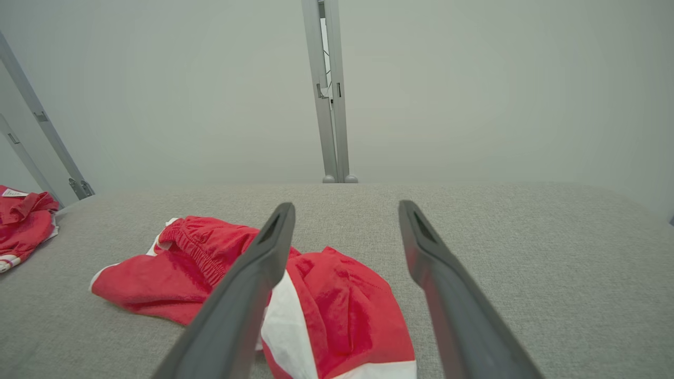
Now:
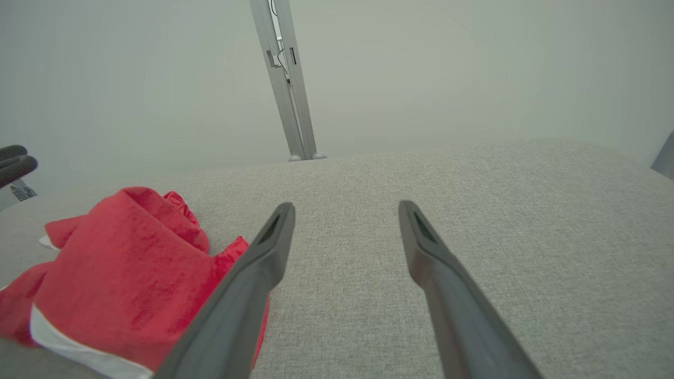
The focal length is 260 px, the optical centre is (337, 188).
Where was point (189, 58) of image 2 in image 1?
[248, 85]
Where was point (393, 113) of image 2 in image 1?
[424, 146]
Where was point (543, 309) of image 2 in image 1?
[550, 327]
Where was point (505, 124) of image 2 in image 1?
[530, 163]
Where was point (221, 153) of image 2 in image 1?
[263, 168]
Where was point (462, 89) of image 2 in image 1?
[490, 129]
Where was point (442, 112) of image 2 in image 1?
[469, 148]
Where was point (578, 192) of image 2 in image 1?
[590, 235]
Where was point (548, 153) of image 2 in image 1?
[567, 197]
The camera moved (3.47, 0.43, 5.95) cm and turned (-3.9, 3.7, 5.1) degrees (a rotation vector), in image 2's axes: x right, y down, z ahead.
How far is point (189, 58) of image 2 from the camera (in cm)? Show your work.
Match in image 1: (248, 85)
Lens distortion: small
Corrected for the turn = (248, 85) rotated by (3.9, -3.7, -5.1) degrees = (216, 71)
Shift in x = 216 - 189 = 27 px
Pixels from centre = 216 - 337 = -121 px
Depth = (focal length * move right - pixels from centre * move ahead) / shift = (260 * 3.47 - (-121) * 5.95) / 27 = (902.2 - (-719.95)) / 27 = 1622.15 / 27 = 60.1 cm
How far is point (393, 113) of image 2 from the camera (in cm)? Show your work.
Match in image 1: (424, 146)
Lens distortion: small
Corrected for the turn = (424, 146) rotated by (3.9, -3.7, -5.1) degrees = (402, 122)
Shift in x = 402 - 393 = 9 px, too small to triangulate
Depth by eye ~ 63.6 cm
